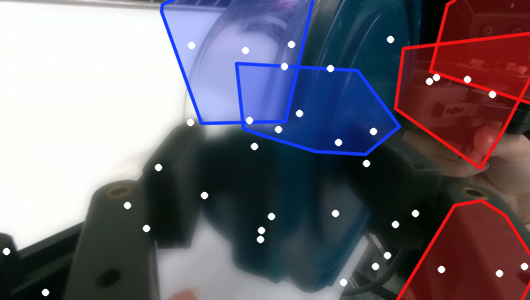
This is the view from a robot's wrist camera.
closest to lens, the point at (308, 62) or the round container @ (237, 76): the point at (308, 62)
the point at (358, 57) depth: 101mm
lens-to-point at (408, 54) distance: 166mm
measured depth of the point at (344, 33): 91mm
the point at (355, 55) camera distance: 97mm
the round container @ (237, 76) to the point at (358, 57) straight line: 52mm
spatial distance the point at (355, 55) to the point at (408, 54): 91mm
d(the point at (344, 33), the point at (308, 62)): 17mm
